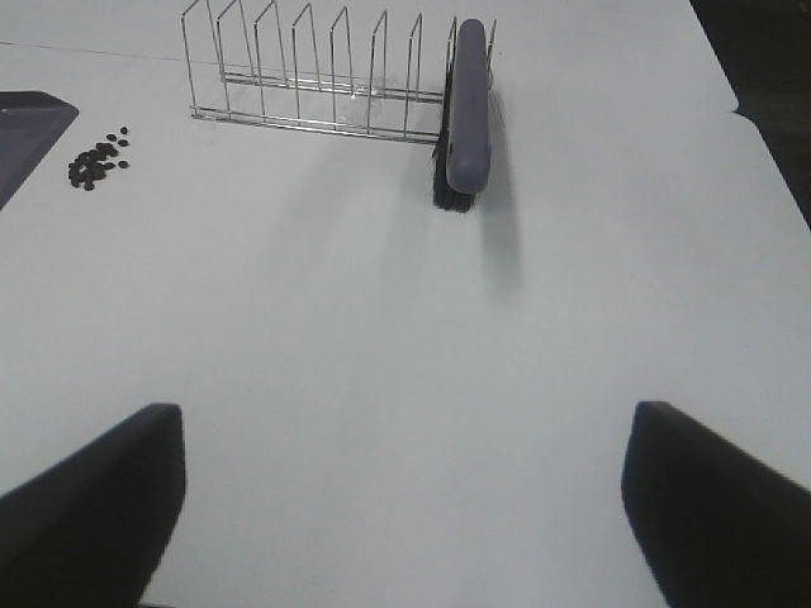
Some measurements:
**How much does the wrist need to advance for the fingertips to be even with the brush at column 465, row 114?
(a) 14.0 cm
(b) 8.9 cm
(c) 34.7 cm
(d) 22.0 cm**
c

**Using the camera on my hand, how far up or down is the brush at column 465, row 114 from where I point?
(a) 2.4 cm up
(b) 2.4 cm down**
a

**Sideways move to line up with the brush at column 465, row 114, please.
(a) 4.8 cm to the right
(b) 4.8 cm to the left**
a

